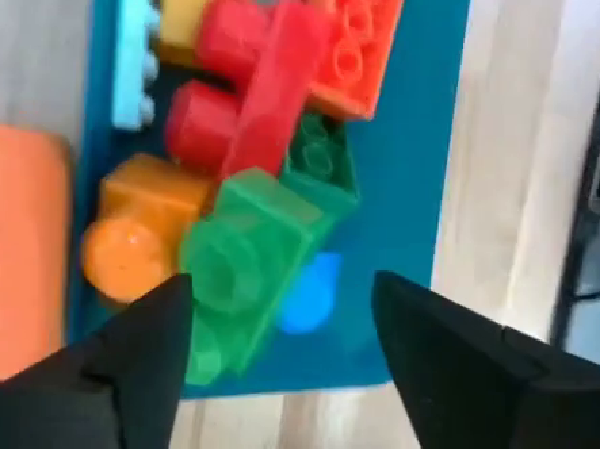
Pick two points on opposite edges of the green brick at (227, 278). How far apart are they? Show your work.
Actual size ≈ 3.2 cm
Edge pixels: (180, 250), (278, 308)
Apparent size = sqrt((278 - 180)^2 + (308 - 250)^2) = 114 px
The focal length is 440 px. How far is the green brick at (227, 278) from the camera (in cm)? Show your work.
Depth = focal length * actual size / apparent size = 440 * 3.2 / 114 = 12.4 cm
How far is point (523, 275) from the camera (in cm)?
26.5
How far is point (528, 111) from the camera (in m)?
0.250
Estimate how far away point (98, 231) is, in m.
0.117
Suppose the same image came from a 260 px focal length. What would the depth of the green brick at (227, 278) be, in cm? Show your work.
Depth = focal length * actual size / apparent size = 260 * 3.2 / 114 = 7.3 cm
